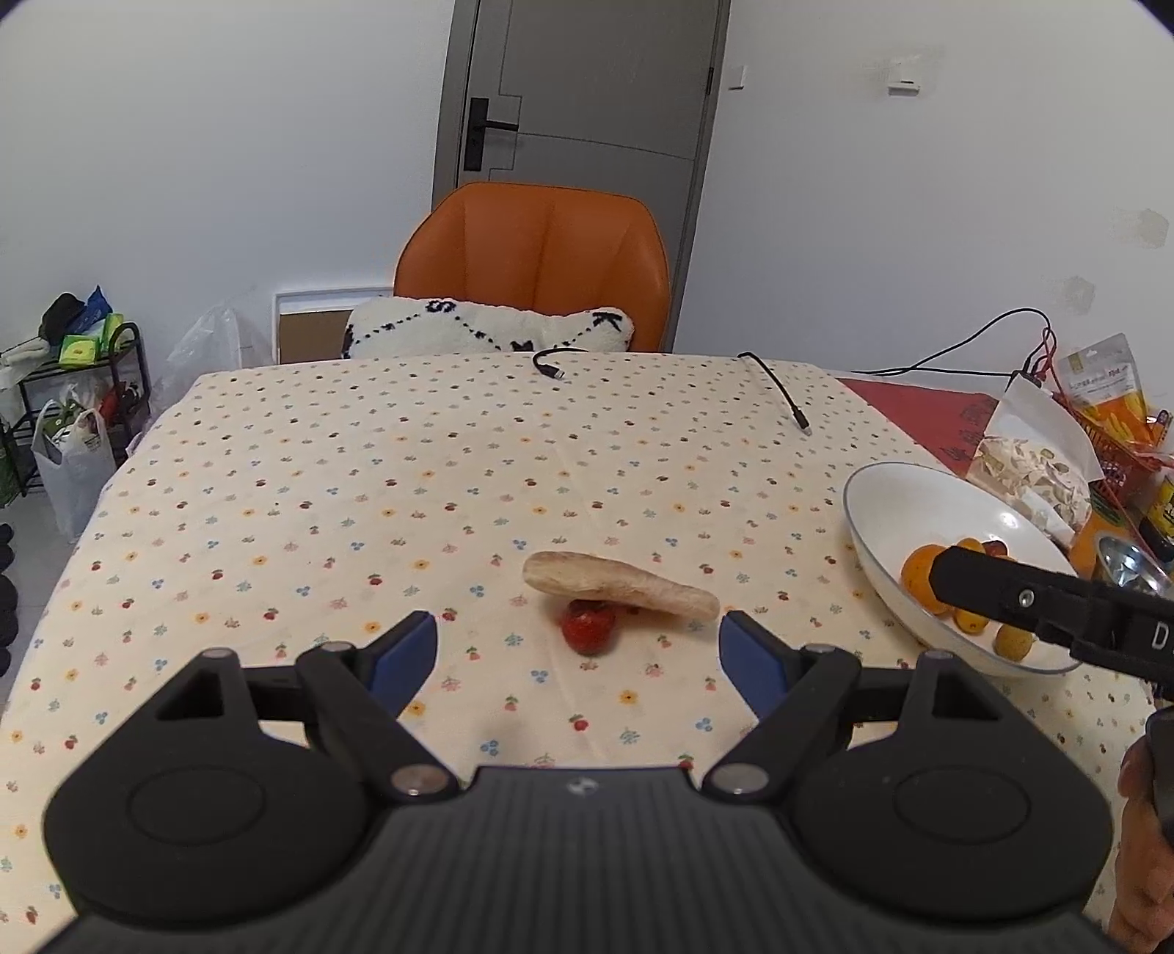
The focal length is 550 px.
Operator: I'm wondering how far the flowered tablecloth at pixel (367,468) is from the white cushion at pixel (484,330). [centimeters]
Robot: distance from the white cushion at pixel (484,330) to the flowered tablecloth at pixel (367,468) is roughly 56.0 centimeters
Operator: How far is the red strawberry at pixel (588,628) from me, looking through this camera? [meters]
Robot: The red strawberry at pixel (588,628) is at a depth of 0.232 meters.
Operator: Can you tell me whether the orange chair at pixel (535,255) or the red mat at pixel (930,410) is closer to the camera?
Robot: Comparing how far the orange chair at pixel (535,255) and the red mat at pixel (930,410) are from the camera, the nearer is the red mat.
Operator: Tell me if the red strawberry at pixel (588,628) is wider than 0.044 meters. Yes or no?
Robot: No.
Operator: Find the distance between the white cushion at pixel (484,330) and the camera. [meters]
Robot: The white cushion at pixel (484,330) lies at roughly 0.846 meters from the camera.
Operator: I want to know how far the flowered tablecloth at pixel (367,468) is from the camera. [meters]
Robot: Relative to the camera, the flowered tablecloth at pixel (367,468) sits at a depth of 0.341 meters.
